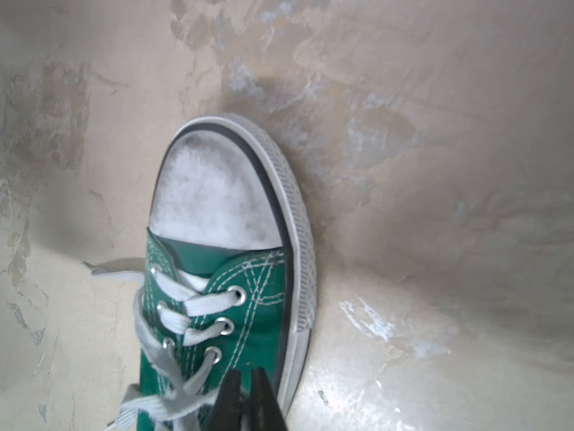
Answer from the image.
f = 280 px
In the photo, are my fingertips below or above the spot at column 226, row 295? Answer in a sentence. The fingertips appear below the spot at column 226, row 295 in the photo.
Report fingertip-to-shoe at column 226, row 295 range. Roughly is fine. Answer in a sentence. That's about 37 mm.
